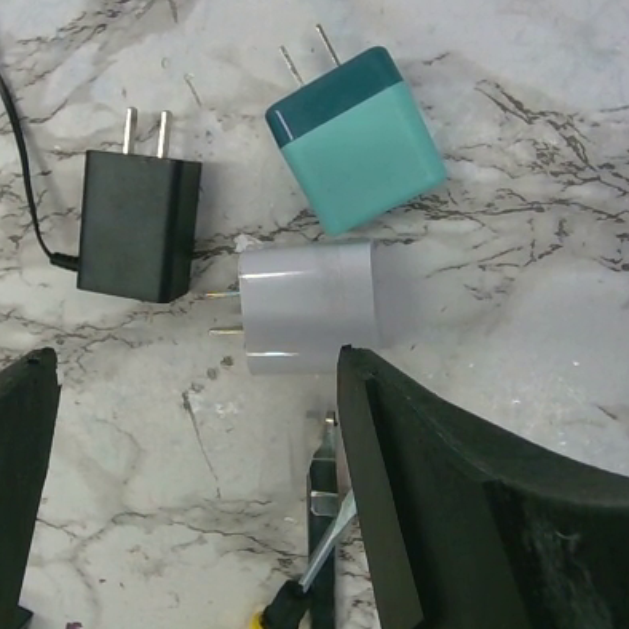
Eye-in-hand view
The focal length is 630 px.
**Question:** Are the parallel jaws to the left of the white plug at (307, 294)? (yes/no)
**Answer:** Yes.

**Question:** Toward which side of the frame must the black plug at (141, 198) be moved to get to the teal plug at (353, 138)? Say left or right.
**Answer:** right

**Question:** The teal plug at (353, 138) remains still. In the picture, must the white plug at (307, 294) travel down or up to get to it?
**Answer:** up

